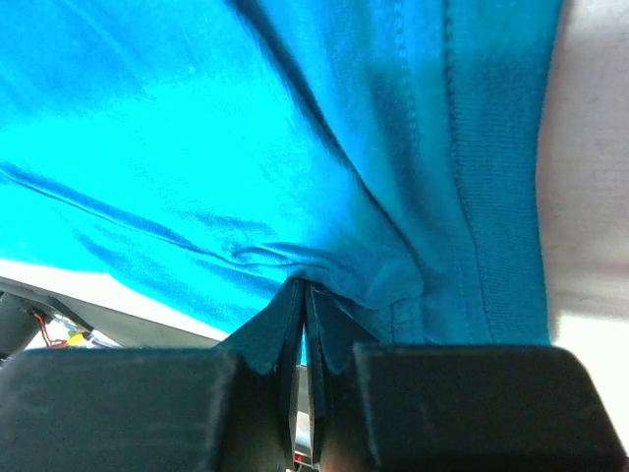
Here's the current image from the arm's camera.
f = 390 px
The distance from the camera to the point at column 391, row 25 is 7cm.
The point at column 279, row 281 and the point at column 138, row 319 sit about 25cm from each other.
Out of the point at column 157, row 38 and the point at column 138, row 319, the one further from the camera is the point at column 138, row 319.
The distance between the camera and the point at column 311, row 329 comes out to 11cm.
The distance between the lens and the point at column 585, row 324 is 11cm.
Looking through the camera, the point at column 202, row 325 is about 27cm away.
Measured from the camera, the point at column 279, row 281 is 14cm away.
distance from the point at column 391, row 25 to the point at column 202, row 325 is roughly 24cm
